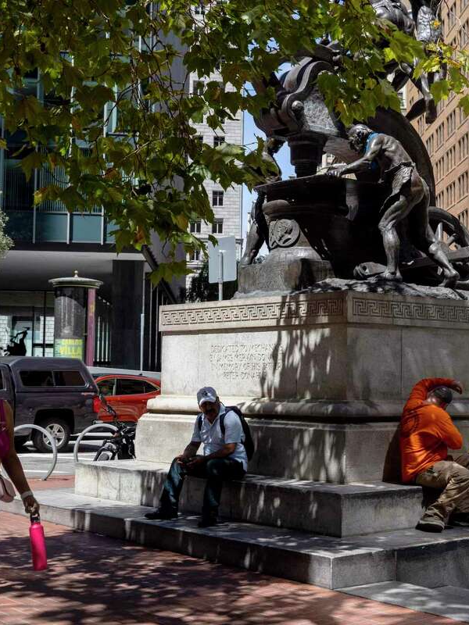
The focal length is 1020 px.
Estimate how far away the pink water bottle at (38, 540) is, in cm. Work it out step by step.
Opposite edges: (35, 516), (40, 570)
Real size ≈ 28.7 cm
Size in pixels = √((40 - 35)² + (570 - 516)²) = 54 px
Distance from the camera = focal length × real size / size in pixels = 1020 × 28.7 / 54 = 542.1 cm
